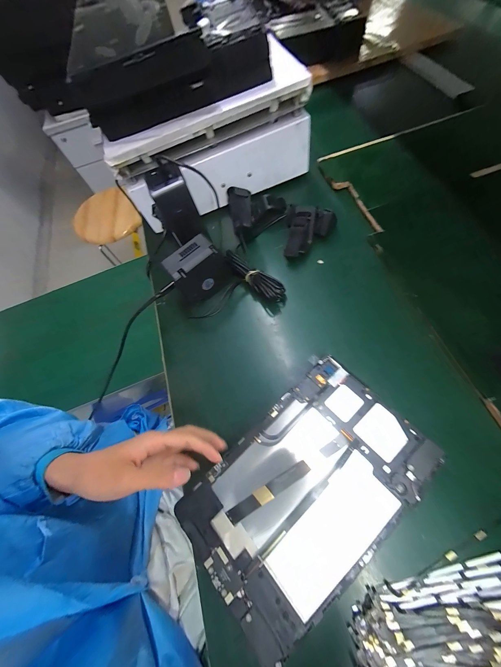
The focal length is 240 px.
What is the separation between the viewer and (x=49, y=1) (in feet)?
2.900

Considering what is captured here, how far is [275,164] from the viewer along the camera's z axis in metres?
0.402

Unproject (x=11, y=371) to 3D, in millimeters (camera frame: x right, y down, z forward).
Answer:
(-594, 94, 598)

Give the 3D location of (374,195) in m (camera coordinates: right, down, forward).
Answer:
(0.201, -0.224, 0.390)

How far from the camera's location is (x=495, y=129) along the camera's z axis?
409mm

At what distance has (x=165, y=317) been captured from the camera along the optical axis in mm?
402

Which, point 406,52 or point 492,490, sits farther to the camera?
point 406,52

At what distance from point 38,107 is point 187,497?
1699mm

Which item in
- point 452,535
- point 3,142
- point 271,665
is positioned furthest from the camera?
point 3,142

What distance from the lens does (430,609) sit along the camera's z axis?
20.8 centimetres

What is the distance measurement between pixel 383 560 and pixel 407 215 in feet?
1.408

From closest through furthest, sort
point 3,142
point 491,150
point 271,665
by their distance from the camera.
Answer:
point 271,665 → point 491,150 → point 3,142

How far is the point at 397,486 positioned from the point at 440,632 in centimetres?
11.0

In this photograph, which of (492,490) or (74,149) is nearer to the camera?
(492,490)

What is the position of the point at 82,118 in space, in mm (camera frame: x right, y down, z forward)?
(-717, -919, 1029)

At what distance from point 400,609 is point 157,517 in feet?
1.067

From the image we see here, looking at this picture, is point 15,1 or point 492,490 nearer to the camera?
point 492,490

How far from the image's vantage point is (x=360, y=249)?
14.24 inches

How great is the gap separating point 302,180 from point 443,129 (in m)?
0.260

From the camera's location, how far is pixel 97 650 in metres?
0.220

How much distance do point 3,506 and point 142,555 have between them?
18.2 centimetres

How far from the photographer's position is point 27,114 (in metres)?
1.120

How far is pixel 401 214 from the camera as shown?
0.364 m
